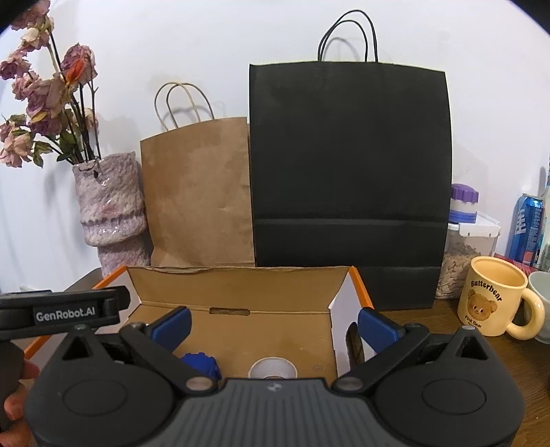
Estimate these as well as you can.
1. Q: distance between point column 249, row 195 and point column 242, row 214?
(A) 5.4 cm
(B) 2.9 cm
(B)
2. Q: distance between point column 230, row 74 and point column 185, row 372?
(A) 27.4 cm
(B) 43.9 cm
(B)
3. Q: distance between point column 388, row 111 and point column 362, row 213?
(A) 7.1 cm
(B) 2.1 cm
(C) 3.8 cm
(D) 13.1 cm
(D)
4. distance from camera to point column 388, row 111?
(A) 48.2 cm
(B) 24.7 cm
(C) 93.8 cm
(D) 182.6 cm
(B)
